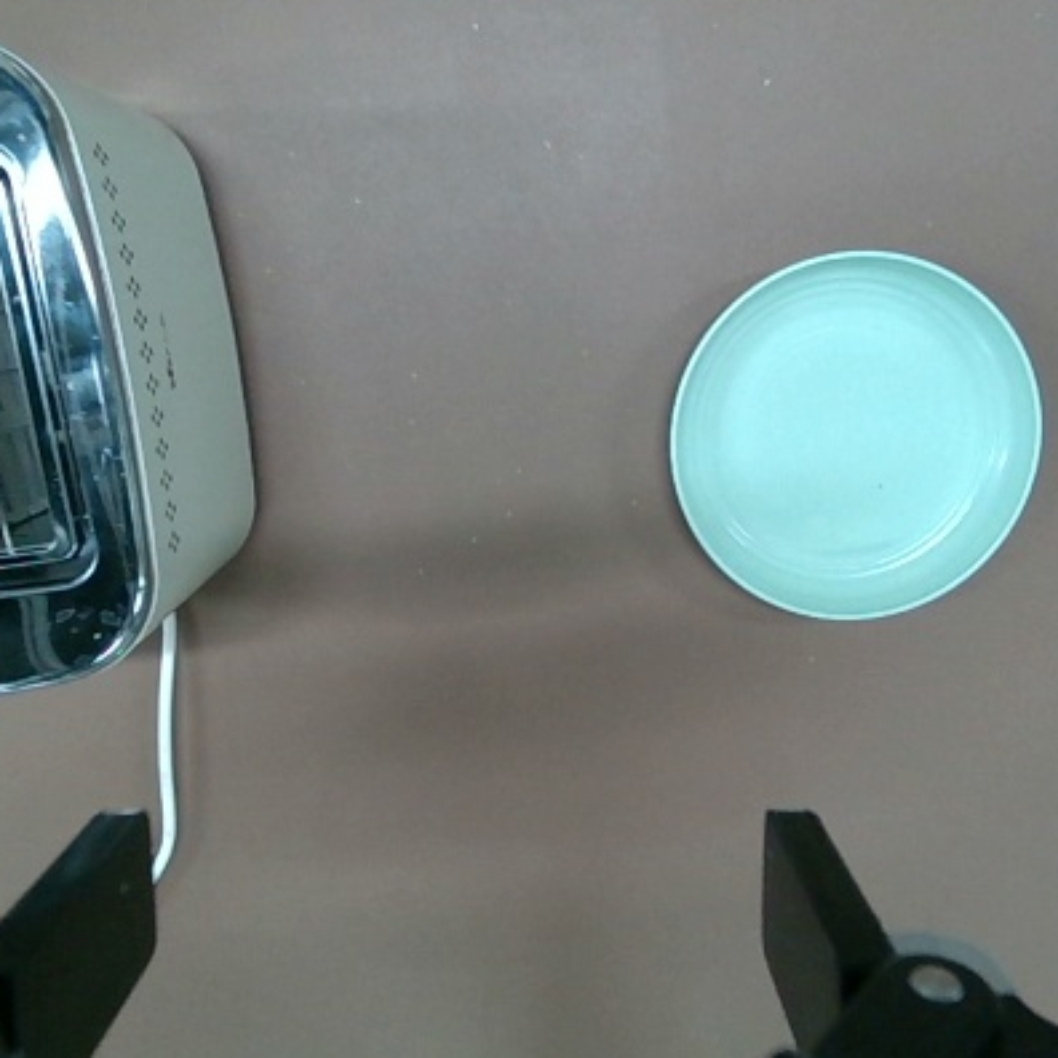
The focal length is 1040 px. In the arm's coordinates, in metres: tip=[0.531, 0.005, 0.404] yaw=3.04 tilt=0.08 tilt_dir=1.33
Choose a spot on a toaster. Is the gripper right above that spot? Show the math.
Toaster: at (17, 215)
Going straight down, the gripper lands at: (518, 427)
Gap right in the image: about -0.176 m
Gap up in the image: about 0.110 m
Image right, in the arm's axes = (cos(yaw), sin(yaw)) = (cos(3.04), sin(3.04)) = (-0.995, 0.101)
Image up, in the arm's axes = (-sin(yaw), cos(yaw)) = (-0.101, -0.995)
Move = gap right * image right + gap up * image up = -0.176 * (-0.995, 0.101) + 0.110 * (-0.101, -0.995) = (0.164, -0.127) m
New position = tip + move = (0.531, 0.005) + (0.164, -0.127) = (0.695, -0.122) m
Length of the move = sqrt(0.164^2 + (-0.127)^2) = 0.207 m
Lined up (within 0.02 m)? 0.207 >= 0.02, so no
